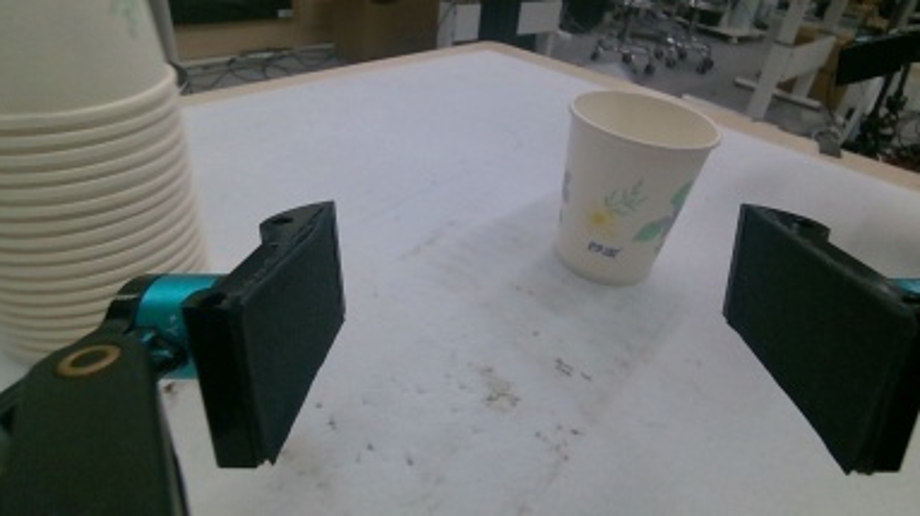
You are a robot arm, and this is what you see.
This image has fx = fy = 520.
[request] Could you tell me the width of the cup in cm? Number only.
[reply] 5.8
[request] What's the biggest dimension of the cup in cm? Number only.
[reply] 9.6
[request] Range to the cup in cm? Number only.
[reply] 23.1
